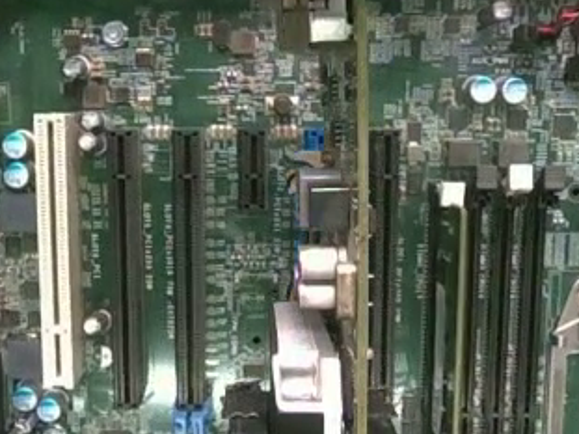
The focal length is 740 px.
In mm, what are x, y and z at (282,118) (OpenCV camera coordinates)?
(-2, -31, 232)

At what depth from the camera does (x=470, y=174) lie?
0.236 m

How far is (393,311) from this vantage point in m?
0.239

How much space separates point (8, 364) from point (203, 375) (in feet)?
0.209

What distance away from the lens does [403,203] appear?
0.237m

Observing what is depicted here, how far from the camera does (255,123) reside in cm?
23.2

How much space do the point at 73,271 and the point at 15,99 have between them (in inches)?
2.26

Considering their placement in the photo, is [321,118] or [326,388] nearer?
[326,388]

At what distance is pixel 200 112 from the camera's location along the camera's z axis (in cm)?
23.1

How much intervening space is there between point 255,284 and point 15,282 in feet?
0.257

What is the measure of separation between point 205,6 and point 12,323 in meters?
0.120

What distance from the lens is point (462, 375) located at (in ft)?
0.800

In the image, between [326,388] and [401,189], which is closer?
[326,388]

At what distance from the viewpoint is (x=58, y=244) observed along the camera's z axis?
0.729 ft

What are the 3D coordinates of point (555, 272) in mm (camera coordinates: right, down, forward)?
(87, 18, 242)

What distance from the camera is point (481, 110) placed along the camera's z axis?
23.3cm

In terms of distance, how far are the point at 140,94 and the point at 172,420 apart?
0.105 m

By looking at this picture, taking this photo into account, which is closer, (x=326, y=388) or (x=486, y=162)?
(x=326, y=388)

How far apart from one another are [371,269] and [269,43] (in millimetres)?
79

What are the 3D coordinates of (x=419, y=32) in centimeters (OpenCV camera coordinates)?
(4.1, -5.8, 22.9)

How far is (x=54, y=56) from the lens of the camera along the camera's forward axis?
0.227 m
